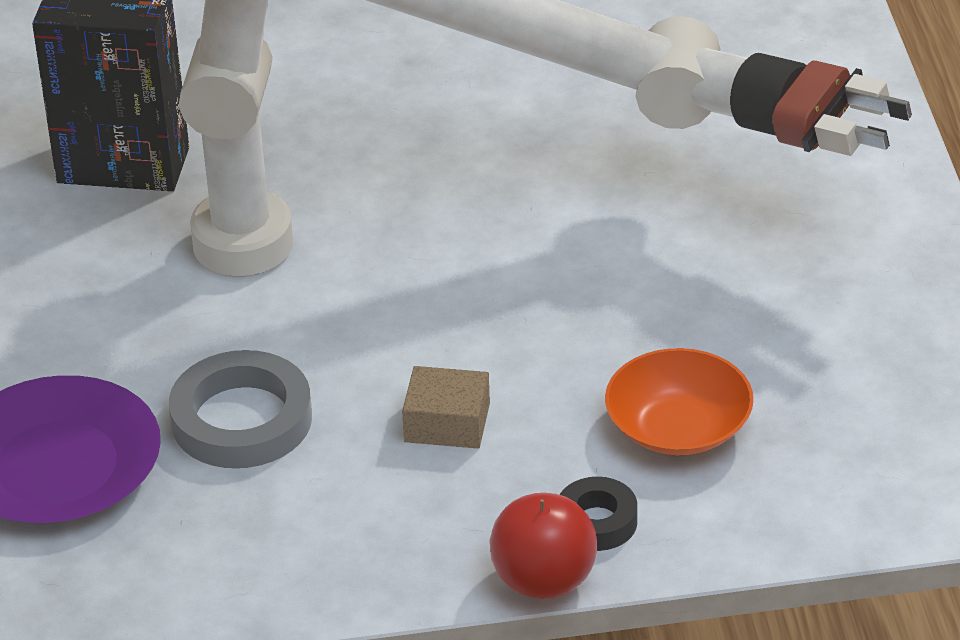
camera range to the bowl at (679, 400): 2.65 metres
lens-to-box at (112, 92) distance: 2.82 metres
3D distance between pixel (123, 97) and the box at (112, 92): 0.01 metres
the plate at (71, 447) distance from viewpoint: 2.64 metres
camera range to pixel (464, 505): 2.58 metres
